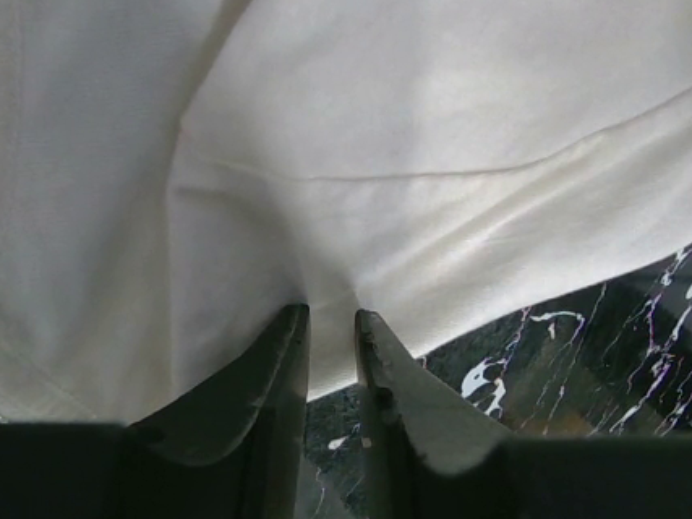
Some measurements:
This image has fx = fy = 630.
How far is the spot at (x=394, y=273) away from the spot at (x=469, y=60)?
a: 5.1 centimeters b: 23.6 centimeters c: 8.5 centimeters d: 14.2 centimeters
a
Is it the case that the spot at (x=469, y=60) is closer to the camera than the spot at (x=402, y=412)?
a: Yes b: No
b
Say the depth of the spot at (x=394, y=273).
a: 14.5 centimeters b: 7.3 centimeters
a
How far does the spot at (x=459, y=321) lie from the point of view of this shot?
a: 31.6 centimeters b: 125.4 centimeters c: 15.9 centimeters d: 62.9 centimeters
c
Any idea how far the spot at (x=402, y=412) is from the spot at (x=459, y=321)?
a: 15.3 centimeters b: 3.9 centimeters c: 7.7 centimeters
c
